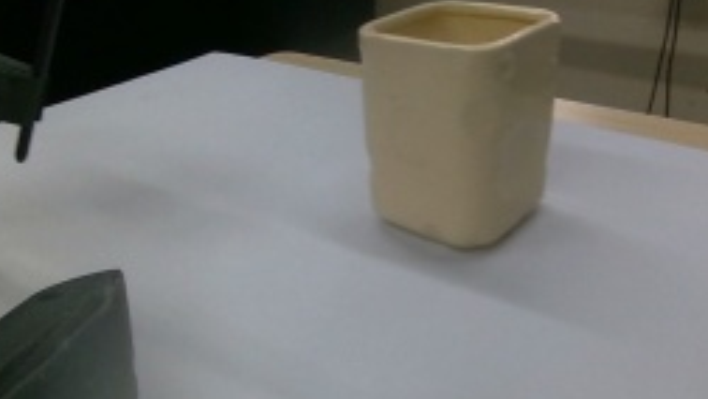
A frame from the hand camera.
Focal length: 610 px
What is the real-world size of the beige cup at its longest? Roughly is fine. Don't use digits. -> Fourteen centimetres.
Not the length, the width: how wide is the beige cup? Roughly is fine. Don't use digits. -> Nine centimetres.
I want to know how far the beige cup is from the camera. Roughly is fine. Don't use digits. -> Twenty-six centimetres.
